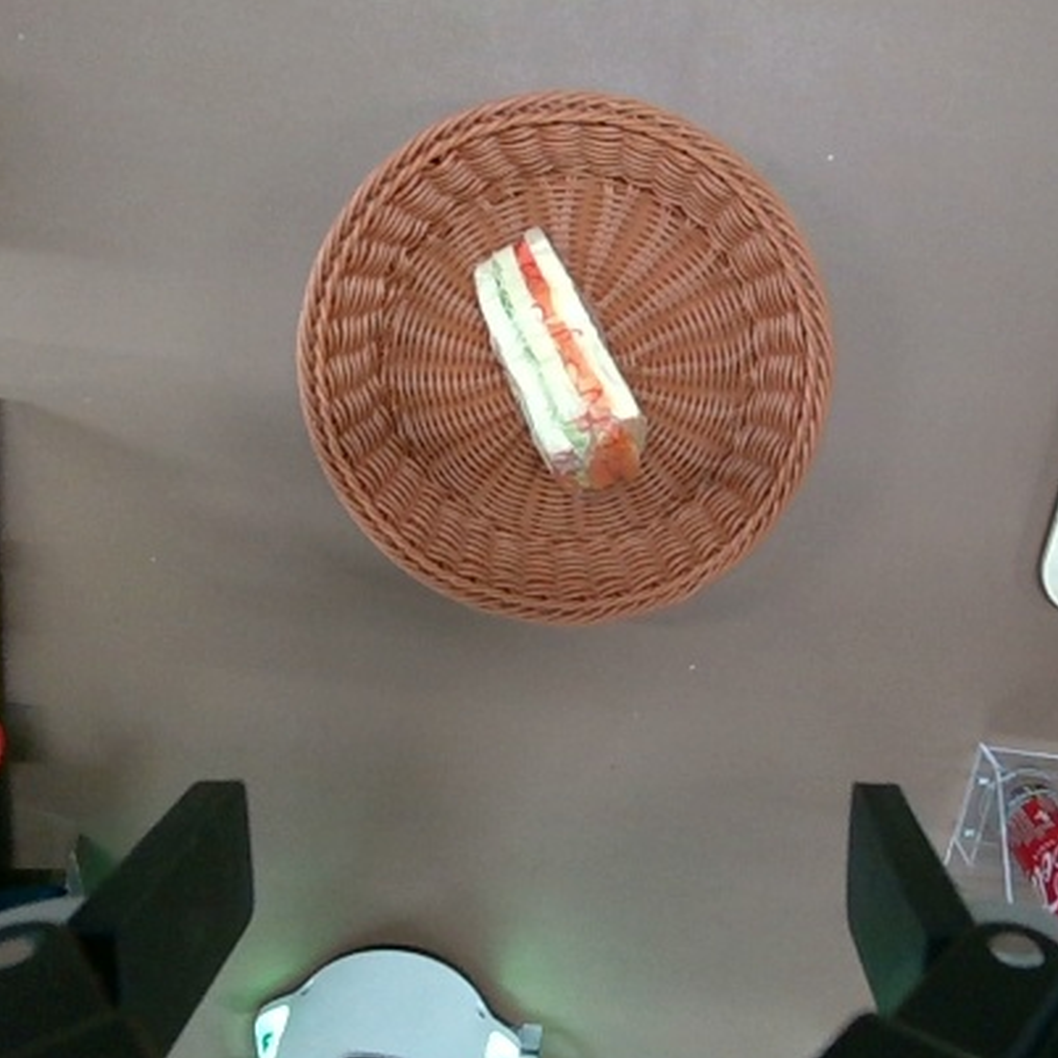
Prompt: Please work out how wide the round reddish-brown wicker basket is. I need it in cm. Answer in JSON.
Response: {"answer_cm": 29.1}

Prompt: Who's closer to the camera, the round reddish-brown wicker basket or the sandwich? Answer in JSON.
Response: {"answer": "sandwich"}

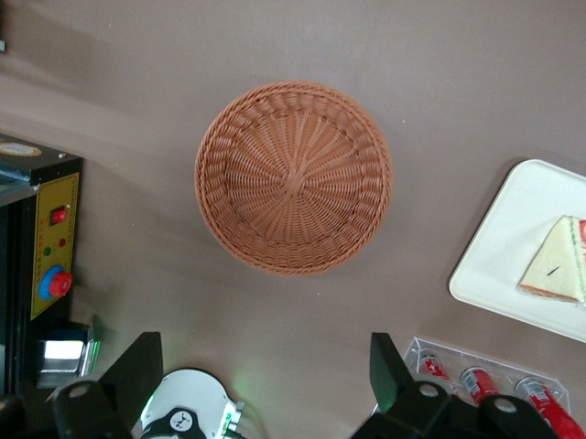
Prompt: Please work out how wide the basket is. I need it in cm. Answer in JSON.
Response: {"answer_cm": 28.9}

